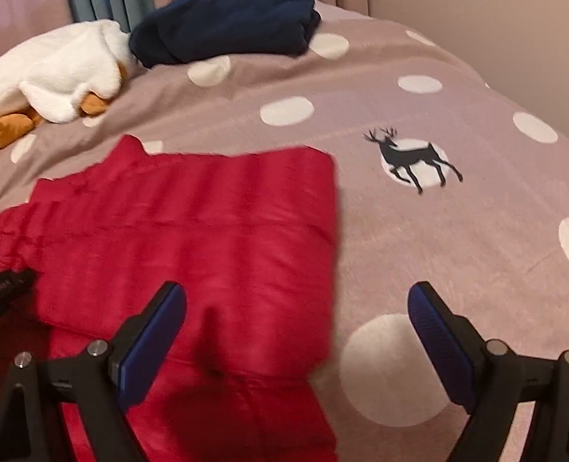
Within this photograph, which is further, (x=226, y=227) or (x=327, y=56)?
(x=327, y=56)

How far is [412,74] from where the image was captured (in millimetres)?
385

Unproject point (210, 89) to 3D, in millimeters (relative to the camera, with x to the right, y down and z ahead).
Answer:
(-112, -208, 401)

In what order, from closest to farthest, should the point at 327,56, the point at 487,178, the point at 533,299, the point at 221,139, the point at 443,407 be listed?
the point at 443,407
the point at 533,299
the point at 487,178
the point at 221,139
the point at 327,56

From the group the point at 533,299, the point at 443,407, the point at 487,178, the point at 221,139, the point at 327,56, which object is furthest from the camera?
the point at 327,56

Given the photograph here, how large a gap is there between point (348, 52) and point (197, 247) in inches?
15.74

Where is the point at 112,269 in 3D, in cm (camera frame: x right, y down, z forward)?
(-11.8, 2.8, 18.1)

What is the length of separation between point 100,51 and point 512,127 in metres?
0.62

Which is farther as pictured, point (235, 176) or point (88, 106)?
point (88, 106)

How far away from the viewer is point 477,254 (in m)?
0.18

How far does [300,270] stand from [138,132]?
1.170ft

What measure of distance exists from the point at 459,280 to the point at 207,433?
0.17m

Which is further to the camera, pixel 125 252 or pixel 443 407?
pixel 125 252

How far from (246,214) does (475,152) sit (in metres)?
0.23

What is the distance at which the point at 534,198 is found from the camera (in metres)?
0.20

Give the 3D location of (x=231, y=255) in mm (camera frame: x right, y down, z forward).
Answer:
(-30, 14, 172)

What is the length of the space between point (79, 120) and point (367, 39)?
1.653 feet

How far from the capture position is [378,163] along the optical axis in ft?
0.86

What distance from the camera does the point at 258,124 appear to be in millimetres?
345

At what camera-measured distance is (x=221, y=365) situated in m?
0.14

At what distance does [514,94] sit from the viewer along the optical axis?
1.956 feet

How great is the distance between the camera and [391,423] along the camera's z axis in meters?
0.13

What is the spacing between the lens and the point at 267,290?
156mm
